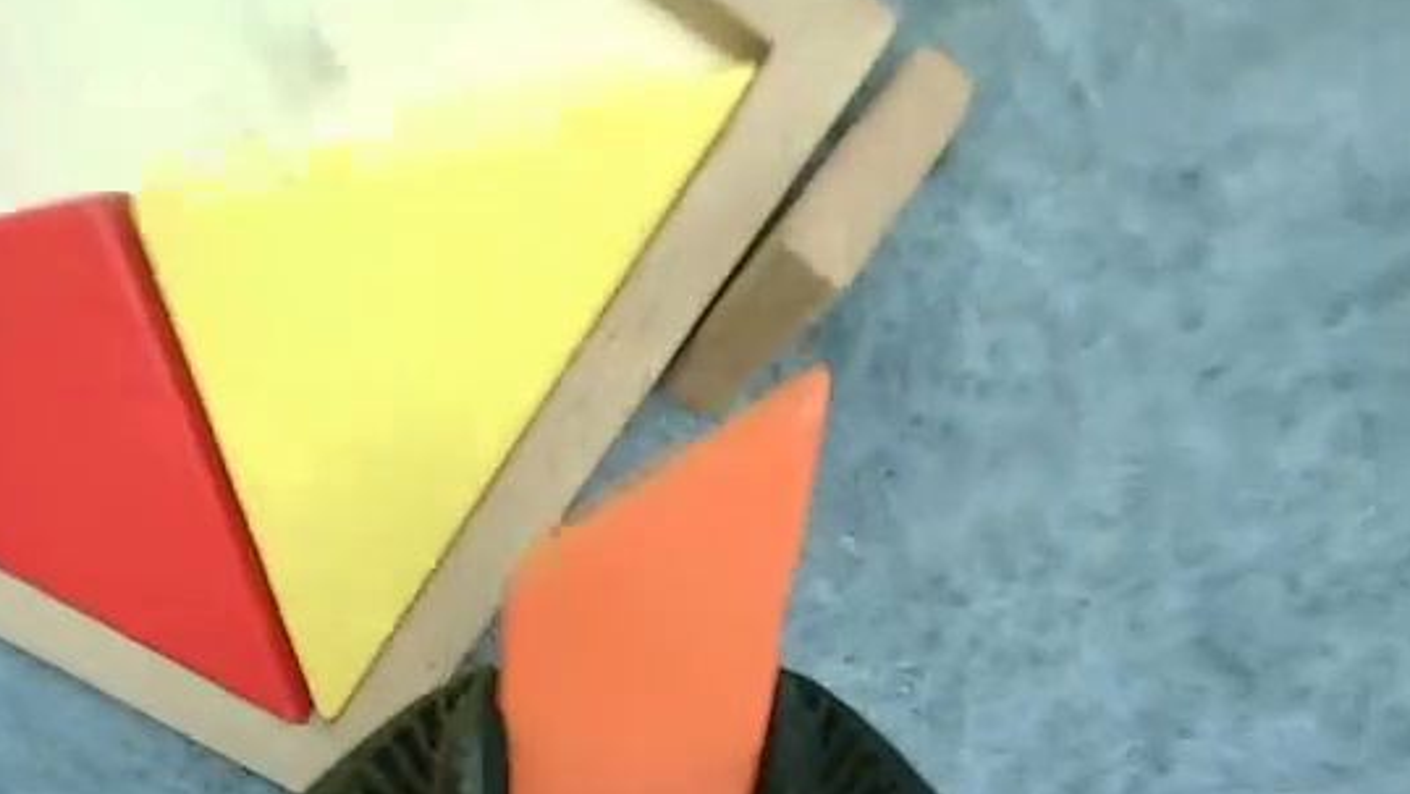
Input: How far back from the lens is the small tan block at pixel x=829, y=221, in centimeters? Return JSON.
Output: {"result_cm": 11.8}
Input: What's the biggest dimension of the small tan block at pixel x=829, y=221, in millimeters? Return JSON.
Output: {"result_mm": 46}
